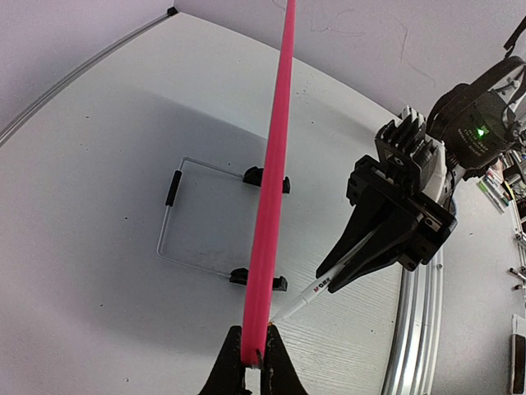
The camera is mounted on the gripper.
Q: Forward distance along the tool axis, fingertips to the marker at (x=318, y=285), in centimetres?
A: 8.7
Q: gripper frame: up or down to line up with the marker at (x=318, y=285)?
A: down
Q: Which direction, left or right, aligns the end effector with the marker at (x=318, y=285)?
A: right
